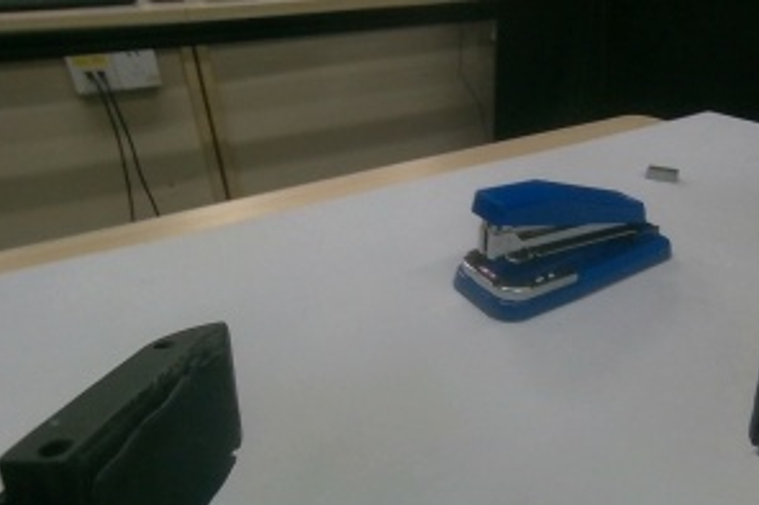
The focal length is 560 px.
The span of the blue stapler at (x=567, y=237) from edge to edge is 6.7 centimetres.
